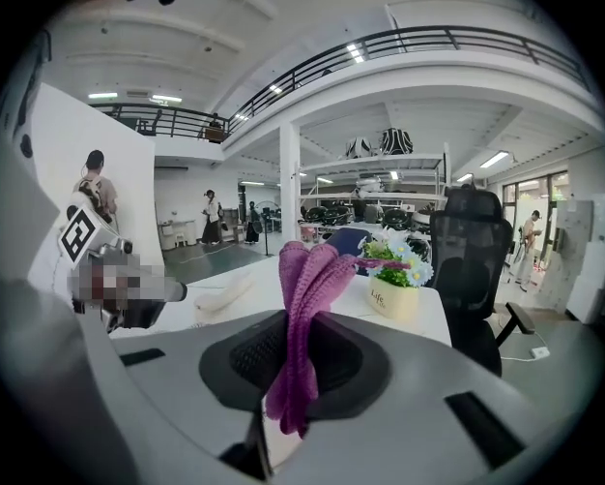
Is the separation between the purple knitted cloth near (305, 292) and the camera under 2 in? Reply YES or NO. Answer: NO
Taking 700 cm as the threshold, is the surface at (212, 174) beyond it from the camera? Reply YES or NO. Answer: NO
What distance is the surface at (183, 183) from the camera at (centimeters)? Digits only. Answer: 346.6
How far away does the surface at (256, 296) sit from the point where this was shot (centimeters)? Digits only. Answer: 38.9
